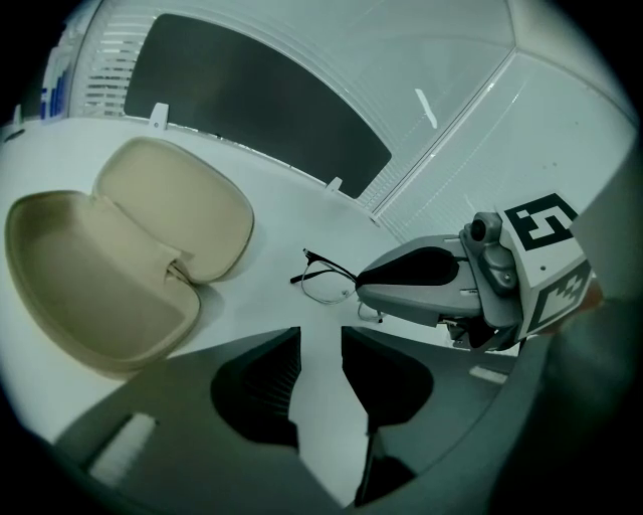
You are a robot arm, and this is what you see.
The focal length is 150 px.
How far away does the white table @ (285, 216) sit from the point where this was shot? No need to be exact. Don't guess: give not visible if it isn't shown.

227 mm

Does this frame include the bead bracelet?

no

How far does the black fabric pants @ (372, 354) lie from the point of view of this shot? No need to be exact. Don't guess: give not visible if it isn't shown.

not visible

